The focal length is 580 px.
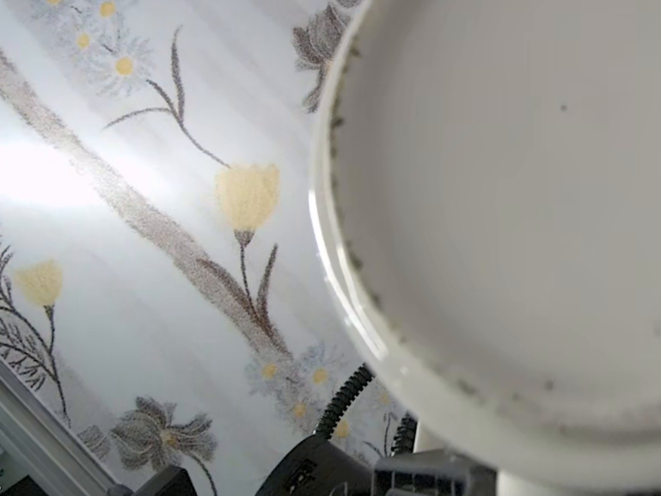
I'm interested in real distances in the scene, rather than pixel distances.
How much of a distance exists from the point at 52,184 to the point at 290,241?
262 millimetres

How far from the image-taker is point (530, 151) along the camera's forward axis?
59 millimetres

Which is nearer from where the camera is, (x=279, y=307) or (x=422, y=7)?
(x=422, y=7)

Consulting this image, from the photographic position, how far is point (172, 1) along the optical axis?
734mm

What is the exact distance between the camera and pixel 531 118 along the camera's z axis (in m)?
0.059

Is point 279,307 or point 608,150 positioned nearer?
point 608,150

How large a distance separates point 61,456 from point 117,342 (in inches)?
4.51

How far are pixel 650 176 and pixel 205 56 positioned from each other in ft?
2.378

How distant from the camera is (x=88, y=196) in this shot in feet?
2.555

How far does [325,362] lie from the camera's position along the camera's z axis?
0.726 m

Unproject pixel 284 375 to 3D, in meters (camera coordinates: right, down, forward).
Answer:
(-0.041, 0.132, 0.740)

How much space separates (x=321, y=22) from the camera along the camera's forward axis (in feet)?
2.268

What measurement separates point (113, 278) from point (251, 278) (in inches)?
5.81

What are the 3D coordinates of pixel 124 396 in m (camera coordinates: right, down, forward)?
(-0.206, 0.148, 0.789)

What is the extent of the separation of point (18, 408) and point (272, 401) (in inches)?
9.93

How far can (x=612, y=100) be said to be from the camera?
55 mm

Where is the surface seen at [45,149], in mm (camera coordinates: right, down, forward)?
(-289, -108, 785)

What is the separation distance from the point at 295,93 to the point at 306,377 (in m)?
0.303

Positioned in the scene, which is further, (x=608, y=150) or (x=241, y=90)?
(x=241, y=90)

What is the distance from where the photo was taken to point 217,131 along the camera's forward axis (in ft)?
2.413

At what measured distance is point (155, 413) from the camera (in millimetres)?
782
